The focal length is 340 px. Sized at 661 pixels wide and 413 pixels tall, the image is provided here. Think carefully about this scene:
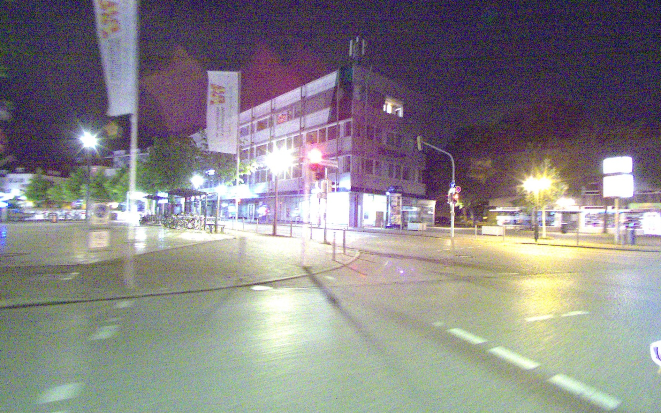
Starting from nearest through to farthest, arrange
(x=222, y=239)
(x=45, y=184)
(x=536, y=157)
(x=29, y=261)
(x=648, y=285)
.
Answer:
(x=648, y=285) < (x=29, y=261) < (x=222, y=239) < (x=536, y=157) < (x=45, y=184)

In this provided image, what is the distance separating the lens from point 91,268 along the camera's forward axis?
316 inches

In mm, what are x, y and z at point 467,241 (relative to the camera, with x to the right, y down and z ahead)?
(7682, 1901, 19112)

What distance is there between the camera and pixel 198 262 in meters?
9.29

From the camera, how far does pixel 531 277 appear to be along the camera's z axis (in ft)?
28.0

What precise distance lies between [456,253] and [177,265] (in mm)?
10378

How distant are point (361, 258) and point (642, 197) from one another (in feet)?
136

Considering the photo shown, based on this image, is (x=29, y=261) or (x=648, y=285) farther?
(x=29, y=261)

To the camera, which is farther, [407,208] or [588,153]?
[407,208]

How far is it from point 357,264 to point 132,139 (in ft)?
23.9

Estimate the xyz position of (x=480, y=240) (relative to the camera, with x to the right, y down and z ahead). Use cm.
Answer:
(877, 191, 1998)

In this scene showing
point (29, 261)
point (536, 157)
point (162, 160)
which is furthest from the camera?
point (536, 157)

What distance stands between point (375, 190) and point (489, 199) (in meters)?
21.6

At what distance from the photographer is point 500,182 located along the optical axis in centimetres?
4039

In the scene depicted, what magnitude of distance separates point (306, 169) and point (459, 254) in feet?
24.2

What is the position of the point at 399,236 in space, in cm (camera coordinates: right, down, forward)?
(446, 185, 2226)

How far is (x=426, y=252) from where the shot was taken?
13.8 meters

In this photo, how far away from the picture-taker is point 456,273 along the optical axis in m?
9.02

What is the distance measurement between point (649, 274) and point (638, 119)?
30.6 metres

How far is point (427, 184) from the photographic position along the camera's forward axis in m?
67.8

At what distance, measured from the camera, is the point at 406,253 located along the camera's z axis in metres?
13.2

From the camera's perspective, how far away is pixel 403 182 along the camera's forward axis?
40.5m

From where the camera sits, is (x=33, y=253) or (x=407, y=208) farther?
(x=407, y=208)
